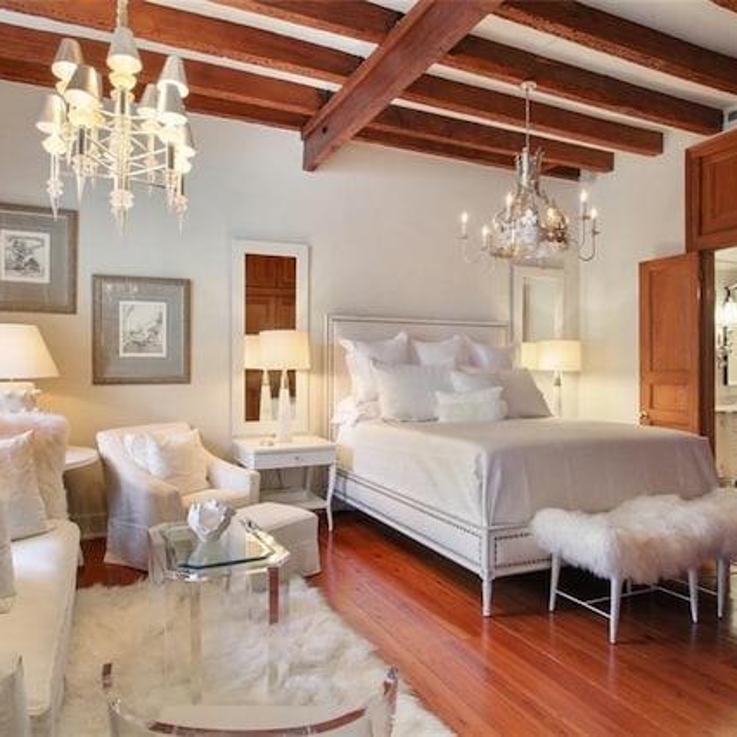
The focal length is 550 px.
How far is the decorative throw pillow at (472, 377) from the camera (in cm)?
394.7
